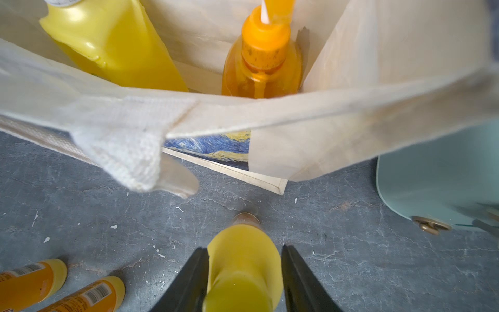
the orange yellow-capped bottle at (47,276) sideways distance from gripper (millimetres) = left: 296
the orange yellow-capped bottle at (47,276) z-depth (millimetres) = 261
